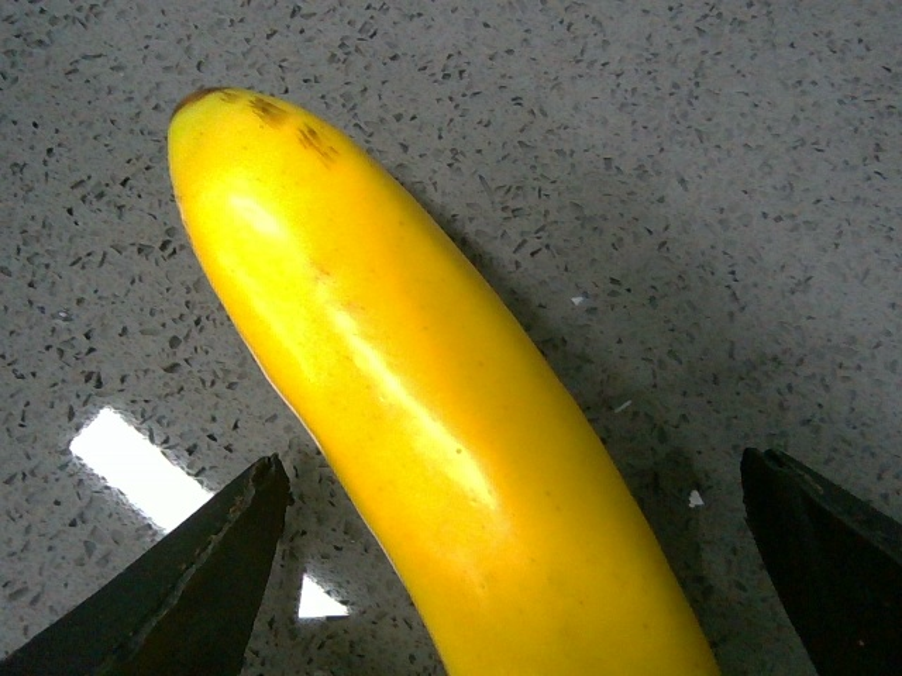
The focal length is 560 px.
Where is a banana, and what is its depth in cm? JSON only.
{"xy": [499, 507], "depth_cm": 7.7}
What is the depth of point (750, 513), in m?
0.10
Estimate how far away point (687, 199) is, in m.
0.13
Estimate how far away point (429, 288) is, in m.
0.09
